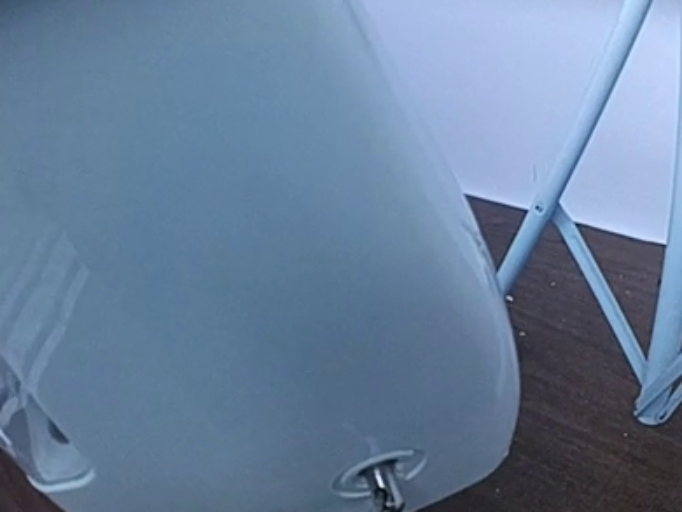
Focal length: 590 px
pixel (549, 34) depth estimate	59.1 cm
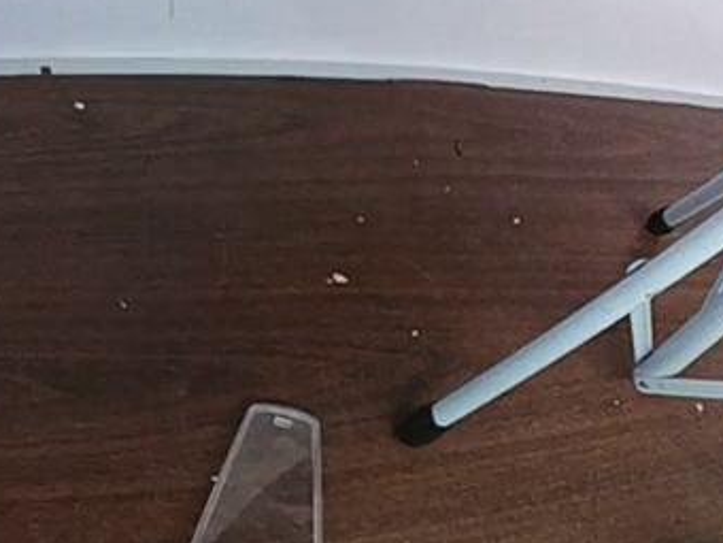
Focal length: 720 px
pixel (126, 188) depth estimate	42.8 cm
